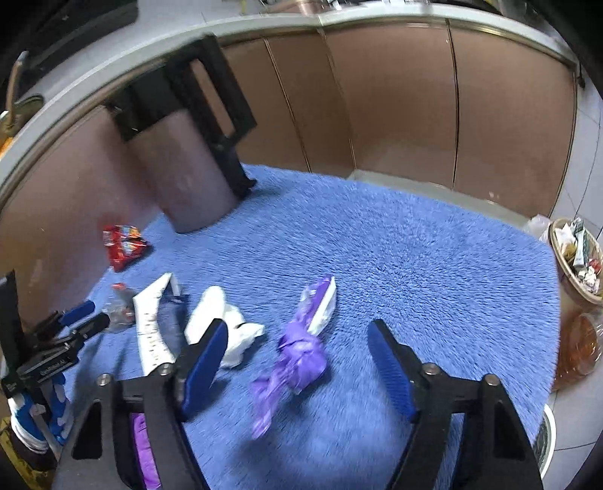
**Question:** Is it more than 10 inches from the camera to the twisted purple plastic wrapper at (298,347)? Yes or no?
**Answer:** No

**Question:** So how far away from us is the spot at (293,181) in this picture? Use a full sentence.
**Answer:** By my estimate, the spot at (293,181) is 12.6 inches from the camera.

**Question:** Need depth of the spot at (323,111) from the camera. Use a full sentence.
**Answer:** Seen from the camera, the spot at (323,111) lies at a depth of 27.2 inches.

**Question:** Estimate the camera's range to the spot at (265,133). Use a full sentence.
**Answer:** In camera coordinates, the spot at (265,133) has a depth of 21.9 inches.

**Question:** Do you think the spot at (119,367) or the spot at (399,316) is closer to the camera? Use a full sentence.
**Answer:** The spot at (119,367) and the spot at (399,316) differ in depth, and the closer of them is the spot at (399,316).

